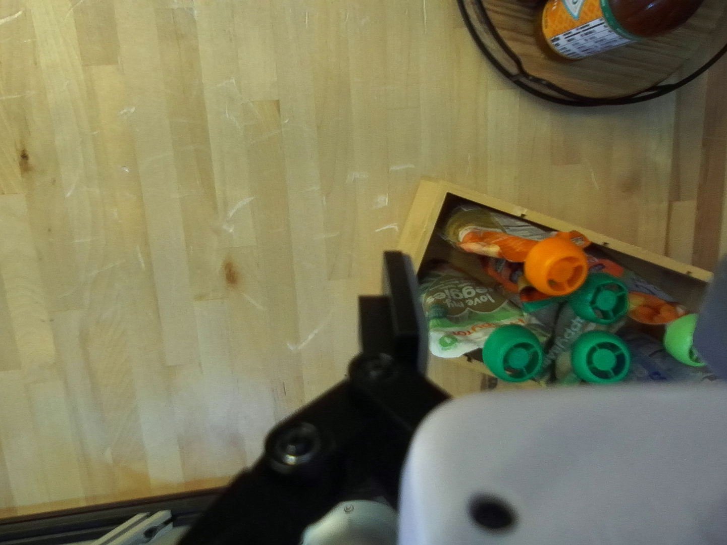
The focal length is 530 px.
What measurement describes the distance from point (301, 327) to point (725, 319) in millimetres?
343

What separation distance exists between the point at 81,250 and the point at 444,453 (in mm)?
404

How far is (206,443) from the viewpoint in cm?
46.4

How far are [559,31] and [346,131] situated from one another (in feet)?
0.545

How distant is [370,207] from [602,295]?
0.639 feet

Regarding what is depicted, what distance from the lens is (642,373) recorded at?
0.412 m

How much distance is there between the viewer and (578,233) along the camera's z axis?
15.20 inches

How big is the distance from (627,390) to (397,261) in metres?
0.079

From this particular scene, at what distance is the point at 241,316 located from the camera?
443 millimetres

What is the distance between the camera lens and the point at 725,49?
423mm

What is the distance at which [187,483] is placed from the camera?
1.543 feet

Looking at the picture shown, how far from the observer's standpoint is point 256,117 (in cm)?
40.7

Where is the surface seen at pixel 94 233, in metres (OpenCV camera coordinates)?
(-0.211, -0.030, 0.407)

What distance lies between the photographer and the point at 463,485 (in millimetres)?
77

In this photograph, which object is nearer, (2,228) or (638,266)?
(2,228)

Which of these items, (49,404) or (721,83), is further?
(721,83)

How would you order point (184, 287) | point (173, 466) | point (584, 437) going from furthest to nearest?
point (173, 466), point (184, 287), point (584, 437)

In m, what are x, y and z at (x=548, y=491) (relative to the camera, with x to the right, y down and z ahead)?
(0.025, 0.030, 0.074)

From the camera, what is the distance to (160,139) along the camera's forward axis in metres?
0.399

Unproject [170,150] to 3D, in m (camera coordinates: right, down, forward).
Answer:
(-0.149, -0.094, 0.402)

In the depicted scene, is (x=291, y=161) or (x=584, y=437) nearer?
(x=584, y=437)

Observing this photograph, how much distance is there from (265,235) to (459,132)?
0.592 ft

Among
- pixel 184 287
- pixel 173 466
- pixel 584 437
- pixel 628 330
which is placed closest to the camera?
pixel 584 437
